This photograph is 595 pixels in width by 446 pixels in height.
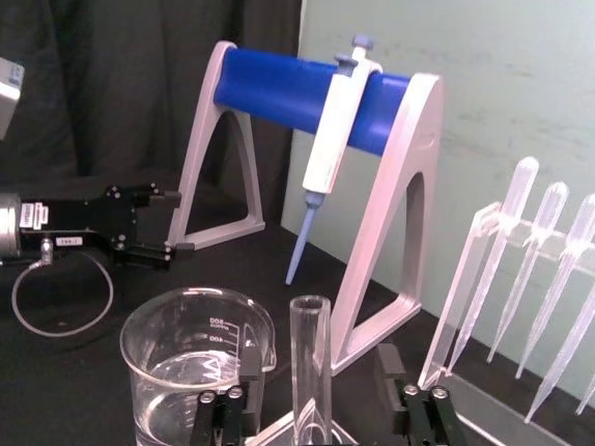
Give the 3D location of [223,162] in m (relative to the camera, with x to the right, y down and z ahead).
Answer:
(-0.182, -0.149, 0.999)

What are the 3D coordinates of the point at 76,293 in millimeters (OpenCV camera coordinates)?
(-254, 80, 460)

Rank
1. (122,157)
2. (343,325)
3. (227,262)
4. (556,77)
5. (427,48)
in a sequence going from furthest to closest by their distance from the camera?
(122,157) > (427,48) > (556,77) > (227,262) > (343,325)

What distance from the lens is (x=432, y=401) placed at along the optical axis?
0.453 ft

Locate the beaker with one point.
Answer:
(192, 382)

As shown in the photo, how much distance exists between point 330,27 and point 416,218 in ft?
2.054

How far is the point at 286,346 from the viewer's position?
0.431m

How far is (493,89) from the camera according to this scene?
0.684 m

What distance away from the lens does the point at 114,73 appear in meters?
0.758

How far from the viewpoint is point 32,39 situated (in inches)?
25.32

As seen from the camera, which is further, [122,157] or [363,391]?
[122,157]

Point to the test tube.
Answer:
(310, 366)

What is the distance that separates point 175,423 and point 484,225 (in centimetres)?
25.5

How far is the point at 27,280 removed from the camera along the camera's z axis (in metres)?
0.469

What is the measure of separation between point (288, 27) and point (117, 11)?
36.1 centimetres

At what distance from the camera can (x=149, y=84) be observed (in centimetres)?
80.4

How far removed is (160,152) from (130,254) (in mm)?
558

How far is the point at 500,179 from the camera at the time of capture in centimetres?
71.0

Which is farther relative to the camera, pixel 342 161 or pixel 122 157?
pixel 342 161
